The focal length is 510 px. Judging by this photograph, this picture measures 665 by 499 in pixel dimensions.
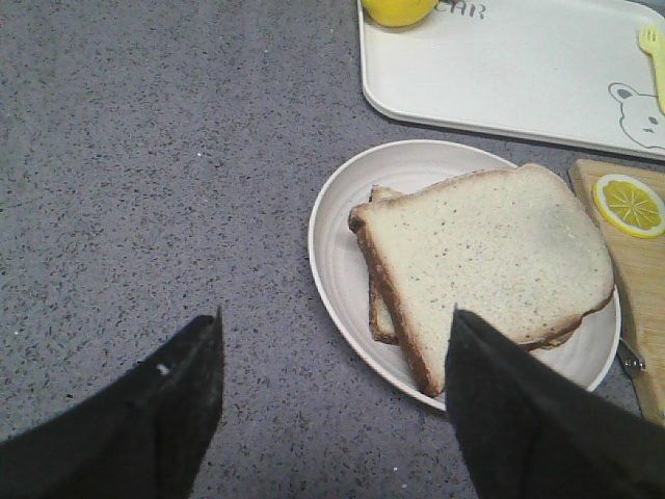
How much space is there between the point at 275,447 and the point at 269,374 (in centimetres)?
3.6

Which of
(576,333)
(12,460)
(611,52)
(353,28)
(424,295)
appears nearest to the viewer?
(12,460)

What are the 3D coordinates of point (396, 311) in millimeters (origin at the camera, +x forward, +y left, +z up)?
(274, -34, -46)

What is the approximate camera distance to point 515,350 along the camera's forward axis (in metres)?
0.093

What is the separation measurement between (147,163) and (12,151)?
80mm

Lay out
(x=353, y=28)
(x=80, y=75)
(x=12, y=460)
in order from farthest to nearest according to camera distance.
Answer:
(x=353, y=28), (x=80, y=75), (x=12, y=460)

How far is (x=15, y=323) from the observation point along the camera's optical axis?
0.859 ft

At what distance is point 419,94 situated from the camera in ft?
1.460

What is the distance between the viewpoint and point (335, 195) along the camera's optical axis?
13.17 inches

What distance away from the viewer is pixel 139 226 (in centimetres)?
31.0

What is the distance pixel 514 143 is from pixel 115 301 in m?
0.333

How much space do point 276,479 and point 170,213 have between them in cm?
16.6

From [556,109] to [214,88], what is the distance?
0.307 metres

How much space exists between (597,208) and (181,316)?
309 millimetres

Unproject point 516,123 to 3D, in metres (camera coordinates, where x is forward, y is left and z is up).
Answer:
(0.448, -0.160, 0.090)

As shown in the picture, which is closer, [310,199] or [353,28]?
[310,199]

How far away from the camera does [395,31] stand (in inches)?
19.42

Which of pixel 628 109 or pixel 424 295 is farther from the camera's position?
pixel 628 109

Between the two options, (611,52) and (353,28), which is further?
(611,52)

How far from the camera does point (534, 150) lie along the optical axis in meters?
0.437

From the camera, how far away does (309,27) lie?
1.530ft

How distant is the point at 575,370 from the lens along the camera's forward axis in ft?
0.988

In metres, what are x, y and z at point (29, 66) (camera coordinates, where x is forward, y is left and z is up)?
(0.368, 0.218, 0.115)
